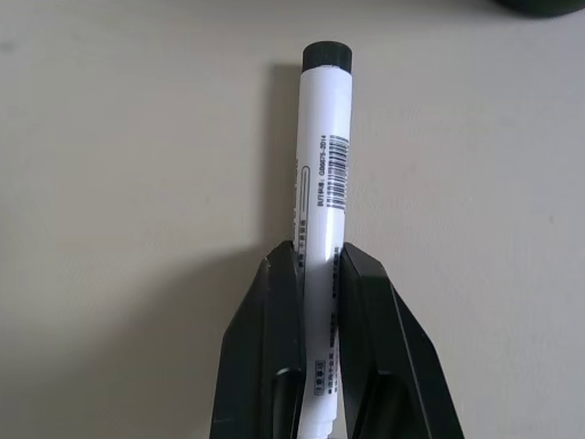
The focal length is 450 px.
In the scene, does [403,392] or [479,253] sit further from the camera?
[479,253]

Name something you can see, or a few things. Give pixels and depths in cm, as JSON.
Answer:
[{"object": "black-capped marker", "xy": [322, 176], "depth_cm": 11.2}]

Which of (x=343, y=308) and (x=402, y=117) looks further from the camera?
(x=402, y=117)

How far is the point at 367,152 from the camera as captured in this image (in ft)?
0.41

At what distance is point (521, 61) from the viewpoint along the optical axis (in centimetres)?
13.3

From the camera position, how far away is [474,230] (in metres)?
0.13

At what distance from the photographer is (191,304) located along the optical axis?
0.11m

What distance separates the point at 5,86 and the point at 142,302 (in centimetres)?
6.7

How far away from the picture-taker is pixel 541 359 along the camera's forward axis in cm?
12.5

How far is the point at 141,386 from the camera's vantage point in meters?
0.11

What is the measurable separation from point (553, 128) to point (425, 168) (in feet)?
0.13

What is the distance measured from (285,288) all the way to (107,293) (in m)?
0.05

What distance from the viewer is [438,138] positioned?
0.418 feet

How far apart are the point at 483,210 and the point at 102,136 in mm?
106

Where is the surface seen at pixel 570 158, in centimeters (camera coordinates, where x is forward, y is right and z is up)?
(13.2, 8.0, 1.8)

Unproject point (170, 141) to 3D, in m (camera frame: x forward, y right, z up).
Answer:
(0.118, -0.032, 0.021)

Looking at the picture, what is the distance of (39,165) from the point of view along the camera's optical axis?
11.3 centimetres

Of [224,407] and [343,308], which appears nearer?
[224,407]
